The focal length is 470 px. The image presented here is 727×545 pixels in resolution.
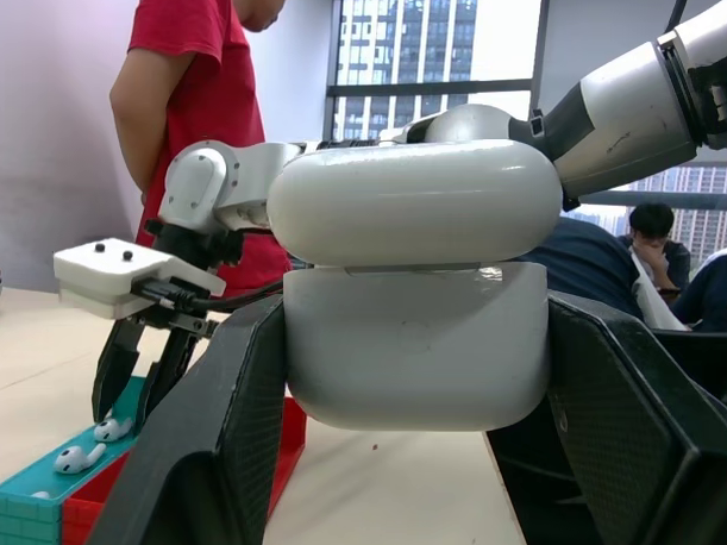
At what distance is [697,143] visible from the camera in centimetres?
25.2

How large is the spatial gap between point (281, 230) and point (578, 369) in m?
0.06

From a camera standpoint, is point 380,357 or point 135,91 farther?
point 135,91

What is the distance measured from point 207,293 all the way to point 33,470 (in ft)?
0.48

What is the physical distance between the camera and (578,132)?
0.901 feet

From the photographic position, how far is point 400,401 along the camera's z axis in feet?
0.28

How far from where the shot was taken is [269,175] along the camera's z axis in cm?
32.2

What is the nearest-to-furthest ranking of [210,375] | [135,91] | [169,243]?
[210,375]
[169,243]
[135,91]

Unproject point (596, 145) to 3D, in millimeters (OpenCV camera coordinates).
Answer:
(135, -74, 271)

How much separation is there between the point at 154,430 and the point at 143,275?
22.4 centimetres

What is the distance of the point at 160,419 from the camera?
6.2 cm

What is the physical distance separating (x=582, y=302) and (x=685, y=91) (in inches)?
8.81

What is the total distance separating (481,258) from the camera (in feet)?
0.27

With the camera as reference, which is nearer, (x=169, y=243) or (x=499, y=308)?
(x=499, y=308)

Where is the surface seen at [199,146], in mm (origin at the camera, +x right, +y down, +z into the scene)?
(-125, -95, 351)

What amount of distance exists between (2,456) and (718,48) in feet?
1.55

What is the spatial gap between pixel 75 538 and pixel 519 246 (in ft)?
0.78

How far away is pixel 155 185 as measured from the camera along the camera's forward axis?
85.6cm

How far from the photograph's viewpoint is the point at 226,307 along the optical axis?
0.28 meters

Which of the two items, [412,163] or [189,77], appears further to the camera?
[189,77]

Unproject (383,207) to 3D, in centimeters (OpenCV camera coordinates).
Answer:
(0.3, -1.1, 7.8)

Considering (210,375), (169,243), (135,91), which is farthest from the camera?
(135,91)

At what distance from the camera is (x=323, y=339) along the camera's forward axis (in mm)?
89
